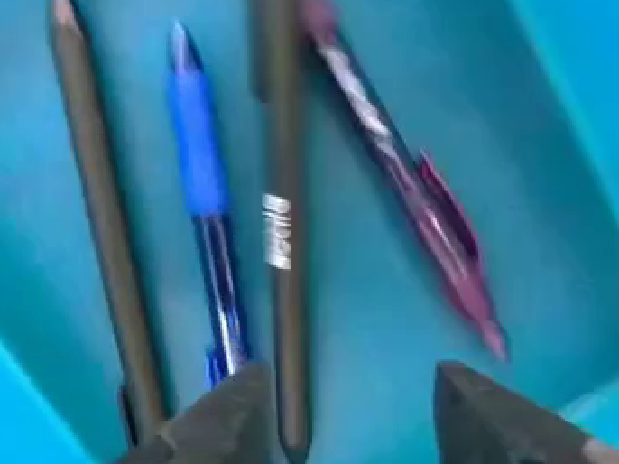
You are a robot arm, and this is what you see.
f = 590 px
Prompt: Is 20 centimetres more than the distance from the fingertips to the black pen near (143,399)? True or false?
Response: true

Prompt: In this image, is the blue bin near (603,85) less than 4 centimetres from the tips of the fingers? True or false?
Response: false

